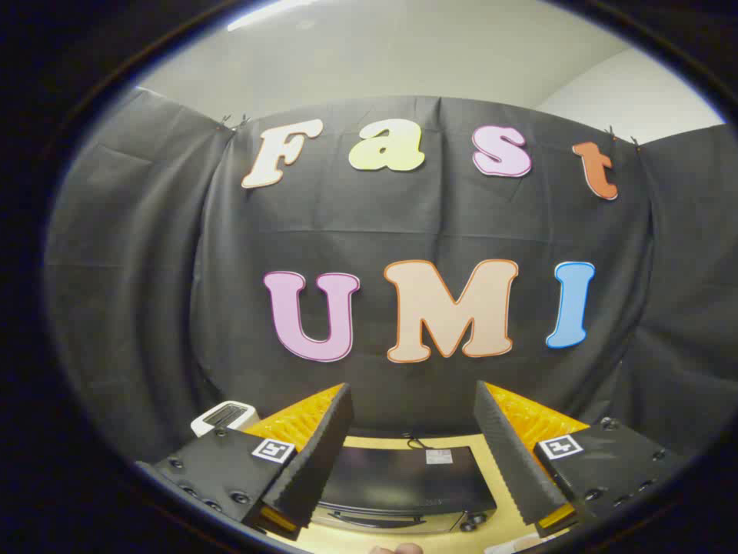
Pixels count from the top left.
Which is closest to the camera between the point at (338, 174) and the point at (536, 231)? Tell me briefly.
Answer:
It's the point at (536, 231).
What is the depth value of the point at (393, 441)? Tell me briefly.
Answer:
Close to 636 millimetres.
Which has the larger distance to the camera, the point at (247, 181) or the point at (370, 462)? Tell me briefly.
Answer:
Looks like the point at (247, 181).
